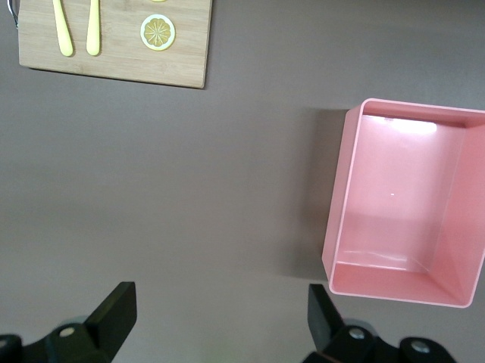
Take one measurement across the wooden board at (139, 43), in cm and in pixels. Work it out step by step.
Actual size ~ 33.5 cm
Opposite edges: (19, 43), (208, 43)
Size in the image = 208 - 19 = 189 px
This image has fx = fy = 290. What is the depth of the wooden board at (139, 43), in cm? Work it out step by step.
Depth = focal length * actual size / size in the image = 290 * 33.5 / 189 = 51.4 cm
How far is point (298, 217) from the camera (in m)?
0.569
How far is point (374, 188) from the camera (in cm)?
55.4
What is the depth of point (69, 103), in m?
0.542
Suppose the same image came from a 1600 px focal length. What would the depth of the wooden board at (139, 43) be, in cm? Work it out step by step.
Depth = focal length * actual size / size in the image = 1600 * 33.5 / 189 = 283.6 cm
